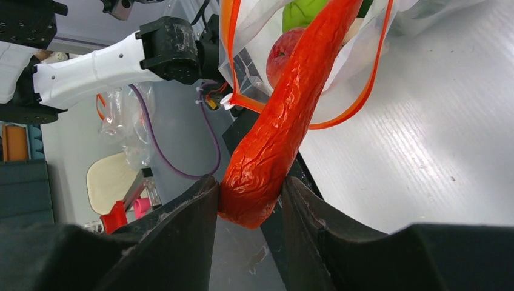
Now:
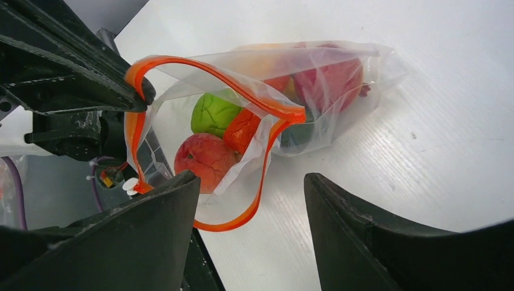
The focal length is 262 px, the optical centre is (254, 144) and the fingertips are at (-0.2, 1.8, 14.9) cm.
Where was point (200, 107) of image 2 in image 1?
[289, 4]
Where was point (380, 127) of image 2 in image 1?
out of view
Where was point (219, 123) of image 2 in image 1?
[312, 17]
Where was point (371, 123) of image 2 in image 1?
out of view
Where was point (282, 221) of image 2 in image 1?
[389, 133]
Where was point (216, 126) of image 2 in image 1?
[308, 22]
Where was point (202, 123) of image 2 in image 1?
[292, 20]
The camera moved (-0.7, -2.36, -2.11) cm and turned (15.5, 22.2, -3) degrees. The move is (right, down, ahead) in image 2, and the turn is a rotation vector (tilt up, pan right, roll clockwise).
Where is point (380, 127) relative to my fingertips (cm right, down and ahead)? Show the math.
Match in image 1: out of view, so can't triangulate
Depth by eye ≈ 29.8 cm
Right of the camera = (x - centre x) × depth / focal length = (380 - 254) × 29.8 / 262 = 14.3 cm
Down from the camera = (y - centre y) × depth / focal length = (127 - 144) × 29.8 / 262 = -1.9 cm
Offset = (right, down, depth) - fingertips = (14.3, -1.9, 29.8) - (-0.2, 1.8, 14.9) = (14.5, -3.7, 14.9) cm
If I closed now, would that point be between the fingertips? no
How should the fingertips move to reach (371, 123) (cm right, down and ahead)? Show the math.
Match in image 1: out of view, so can't triangulate
Depth by eye ≈ 30.3 cm
Right of the camera = (x - centre x) × depth / focal length = (371 - 254) × 30.3 / 262 = 13.5 cm
Down from the camera = (y - centre y) × depth / focal length = (123 - 144) × 30.3 / 262 = -2.4 cm
Offset = (right, down, depth) - fingertips = (13.5, -2.4, 30.3) - (-0.2, 1.8, 14.9) = (13.7, -4.2, 15.4) cm
If I closed now, would that point be between the fingertips? no
